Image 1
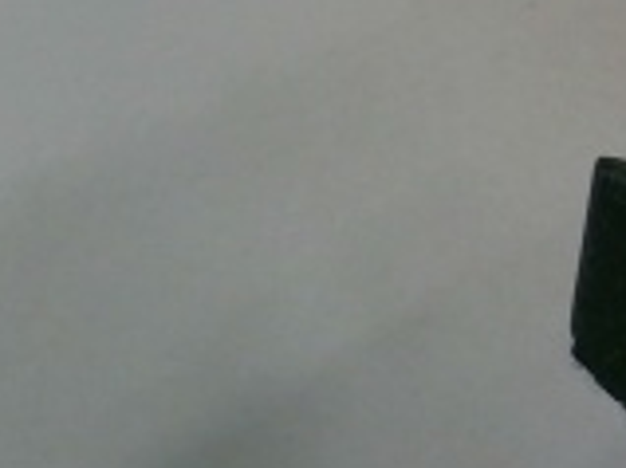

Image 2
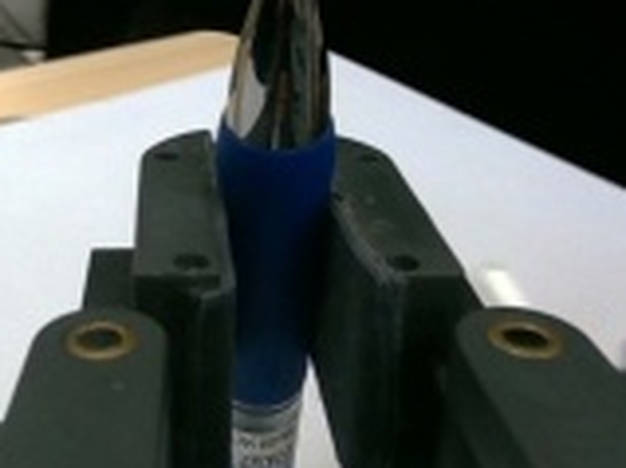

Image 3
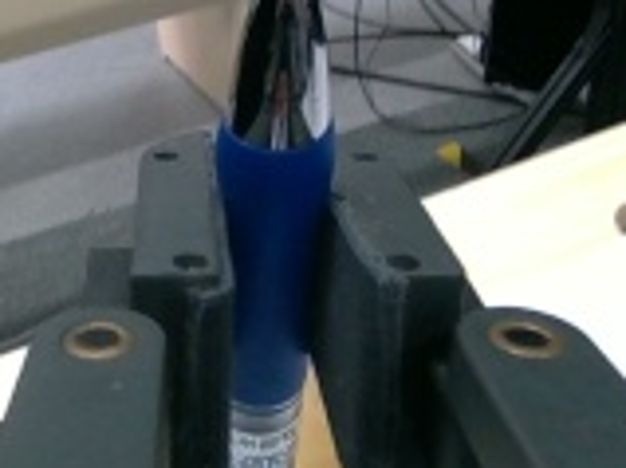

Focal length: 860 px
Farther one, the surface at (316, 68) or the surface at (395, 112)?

The surface at (395, 112)

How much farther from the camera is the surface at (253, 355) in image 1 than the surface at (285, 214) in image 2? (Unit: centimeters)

6.1 cm

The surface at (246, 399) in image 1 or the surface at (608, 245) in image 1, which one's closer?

The surface at (608, 245) in image 1

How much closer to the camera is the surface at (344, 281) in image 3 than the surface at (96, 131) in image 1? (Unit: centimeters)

8.6 cm

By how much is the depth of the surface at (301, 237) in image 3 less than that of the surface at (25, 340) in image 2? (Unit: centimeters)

22.3 cm

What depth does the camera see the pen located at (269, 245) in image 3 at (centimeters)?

Approx. 9.4 cm

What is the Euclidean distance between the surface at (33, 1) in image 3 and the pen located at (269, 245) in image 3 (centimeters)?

Approx. 149.9 cm

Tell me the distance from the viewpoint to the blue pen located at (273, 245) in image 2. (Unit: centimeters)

Approx. 9.3 cm

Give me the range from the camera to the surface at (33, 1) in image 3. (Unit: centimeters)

Approx. 144.7 cm

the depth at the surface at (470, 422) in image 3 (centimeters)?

Approx. 7.1 cm

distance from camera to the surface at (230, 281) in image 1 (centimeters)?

Approx. 15.9 cm

